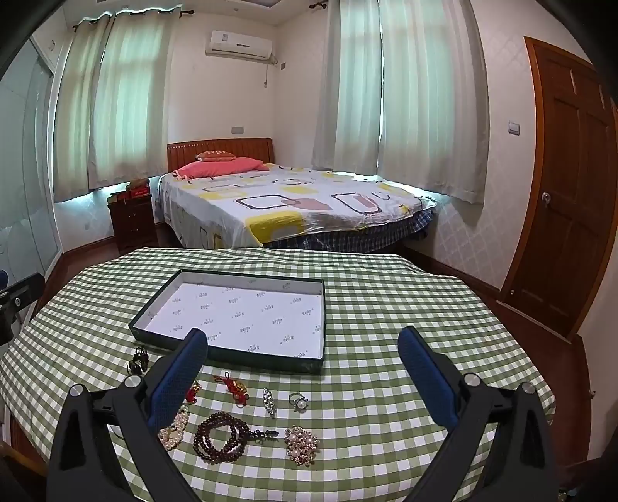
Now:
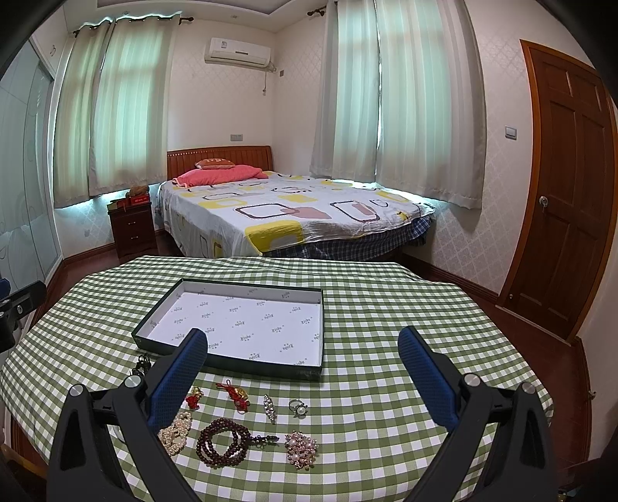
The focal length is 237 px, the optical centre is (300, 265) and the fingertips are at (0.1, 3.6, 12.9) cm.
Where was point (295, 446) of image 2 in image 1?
[295, 441]
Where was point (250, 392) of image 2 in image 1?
[249, 385]
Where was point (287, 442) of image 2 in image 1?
[287, 437]
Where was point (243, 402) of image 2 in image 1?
[242, 395]
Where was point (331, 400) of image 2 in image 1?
[332, 394]
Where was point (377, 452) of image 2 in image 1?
[380, 448]
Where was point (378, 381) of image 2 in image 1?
[381, 374]
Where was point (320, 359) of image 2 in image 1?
[321, 352]
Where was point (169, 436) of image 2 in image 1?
[166, 432]
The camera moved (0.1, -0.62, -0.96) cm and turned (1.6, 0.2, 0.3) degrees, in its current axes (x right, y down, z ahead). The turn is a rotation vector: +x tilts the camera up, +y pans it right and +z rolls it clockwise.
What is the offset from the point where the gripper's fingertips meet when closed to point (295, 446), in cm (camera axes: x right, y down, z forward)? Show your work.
Match in image 1: (295, 441)
Lens distortion: too large to triangulate
Depth by eye ≈ 21.7 cm
Right of the camera ≈ -0.7 cm
Down from the camera ≈ 21.0 cm
From the fingertips = (right, down, depth) − fingertips = (-0.7, 21.0, 21.7) − (0.1, 3.6, 12.9) = (-0.8, 17.4, 8.8) cm
Between the fingers? no
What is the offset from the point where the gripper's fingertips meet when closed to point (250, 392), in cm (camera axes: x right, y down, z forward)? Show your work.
Match in image 1: (249, 385)
Lens distortion: too large to triangulate
Depth by eye ≈ 29.9 cm
Right of the camera ≈ -7.1 cm
Down from the camera ≈ 18.1 cm
From the fingertips = (right, down, depth) − fingertips = (-7.1, 18.1, 29.9) − (0.1, 3.6, 12.9) = (-7.2, 14.5, 17.0) cm
Between the fingers? no
